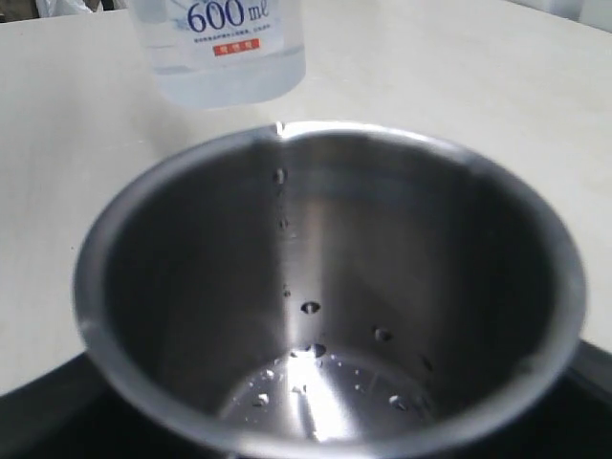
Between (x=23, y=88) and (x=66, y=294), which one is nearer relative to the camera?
(x=66, y=294)

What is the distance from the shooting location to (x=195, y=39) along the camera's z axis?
16.8cm

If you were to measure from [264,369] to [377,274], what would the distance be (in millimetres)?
40

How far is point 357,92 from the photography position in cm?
31.7

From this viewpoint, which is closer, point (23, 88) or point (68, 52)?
point (23, 88)

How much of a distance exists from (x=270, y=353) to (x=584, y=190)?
0.173 metres

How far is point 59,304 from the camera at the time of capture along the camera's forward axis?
0.168m

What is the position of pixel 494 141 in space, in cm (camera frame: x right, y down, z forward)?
(10.4, -3.8, 26.0)

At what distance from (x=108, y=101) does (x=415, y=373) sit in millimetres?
267

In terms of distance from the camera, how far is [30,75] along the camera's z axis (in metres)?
0.347

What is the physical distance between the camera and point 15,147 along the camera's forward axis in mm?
260

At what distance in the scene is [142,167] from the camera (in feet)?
0.788

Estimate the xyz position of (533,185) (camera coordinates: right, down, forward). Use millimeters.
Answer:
(108, -11, 224)

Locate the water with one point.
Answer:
(230,80)

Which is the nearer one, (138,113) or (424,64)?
(138,113)

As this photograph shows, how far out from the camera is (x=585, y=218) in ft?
0.669

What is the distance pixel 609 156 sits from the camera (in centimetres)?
24.6

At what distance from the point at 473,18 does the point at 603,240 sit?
1.091 ft
